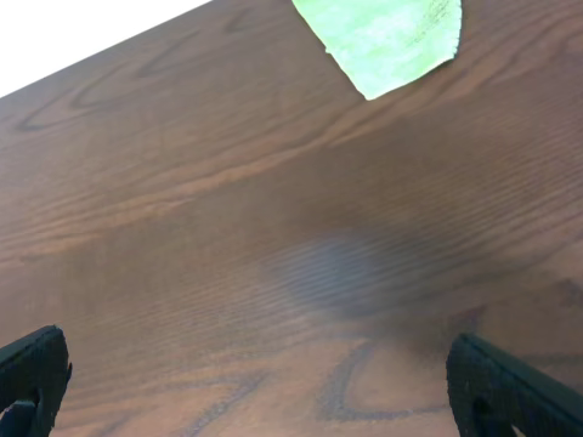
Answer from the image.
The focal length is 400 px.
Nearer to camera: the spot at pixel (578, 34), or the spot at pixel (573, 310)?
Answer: spot at pixel (573, 310)
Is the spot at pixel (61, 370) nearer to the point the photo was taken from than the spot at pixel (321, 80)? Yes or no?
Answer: yes
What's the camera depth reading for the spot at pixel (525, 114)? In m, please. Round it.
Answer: 0.35
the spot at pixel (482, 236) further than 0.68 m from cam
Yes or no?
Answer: no
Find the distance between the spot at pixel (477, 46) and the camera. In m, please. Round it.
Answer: 0.40
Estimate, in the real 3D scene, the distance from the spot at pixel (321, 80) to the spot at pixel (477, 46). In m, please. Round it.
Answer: 0.15
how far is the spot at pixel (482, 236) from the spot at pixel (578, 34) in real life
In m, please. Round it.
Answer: 0.23
